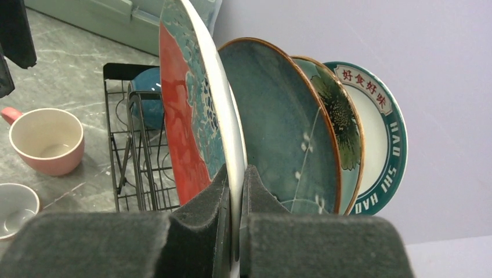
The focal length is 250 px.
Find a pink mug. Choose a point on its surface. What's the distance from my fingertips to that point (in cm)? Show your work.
Where the fingertips would meet: at (240, 169), depth ≈ 14.9 cm
Pink mug: at (46, 130), depth ≈ 39.7 cm
Ahead = object depth - fingertip depth = 39.7 - 14.9 = 24.8 cm
Right of the fingertips ≈ -31.9 cm
Down from the fingertips ≈ -3.1 cm
Total distance = √(ahead² + right² + down²) = √(24.8² + (-31.9)² + (-3.1)²) = 40.5 cm
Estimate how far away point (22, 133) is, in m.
0.357
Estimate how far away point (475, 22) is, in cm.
42.4
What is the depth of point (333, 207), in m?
0.171
